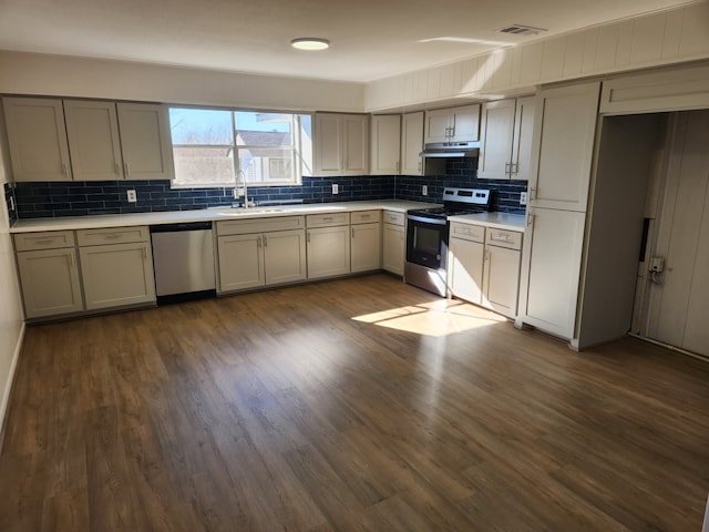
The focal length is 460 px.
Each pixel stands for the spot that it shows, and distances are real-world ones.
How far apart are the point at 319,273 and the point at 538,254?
103 inches

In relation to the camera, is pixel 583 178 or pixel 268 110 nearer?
pixel 583 178

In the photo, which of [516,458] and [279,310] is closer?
[516,458]

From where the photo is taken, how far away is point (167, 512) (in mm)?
1964

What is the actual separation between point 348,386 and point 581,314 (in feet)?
6.25

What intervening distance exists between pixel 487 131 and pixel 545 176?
3.60 feet

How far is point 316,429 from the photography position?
2562 mm

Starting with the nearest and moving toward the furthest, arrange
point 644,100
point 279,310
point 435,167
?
point 644,100 < point 279,310 < point 435,167

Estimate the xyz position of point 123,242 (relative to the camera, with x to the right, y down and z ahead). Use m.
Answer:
(-2.19, -0.23, 4.32)

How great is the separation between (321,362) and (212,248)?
2079 mm

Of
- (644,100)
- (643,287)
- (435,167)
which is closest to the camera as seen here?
(644,100)

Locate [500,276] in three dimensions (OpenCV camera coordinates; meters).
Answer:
(1.34, 0.10, 4.21)

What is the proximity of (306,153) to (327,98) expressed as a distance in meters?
0.70

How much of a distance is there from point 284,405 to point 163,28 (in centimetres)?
273

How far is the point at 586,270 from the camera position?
345 centimetres

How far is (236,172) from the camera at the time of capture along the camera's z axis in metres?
5.32

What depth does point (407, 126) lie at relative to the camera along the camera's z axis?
18.4 feet

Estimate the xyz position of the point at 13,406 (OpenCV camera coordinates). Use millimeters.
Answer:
(-2103, 865, 2816)

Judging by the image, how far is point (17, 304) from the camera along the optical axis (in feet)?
12.3

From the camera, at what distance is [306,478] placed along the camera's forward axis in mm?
2172

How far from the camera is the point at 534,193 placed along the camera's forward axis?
3.69 metres

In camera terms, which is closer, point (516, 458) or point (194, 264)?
point (516, 458)

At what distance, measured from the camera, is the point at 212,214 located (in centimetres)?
485
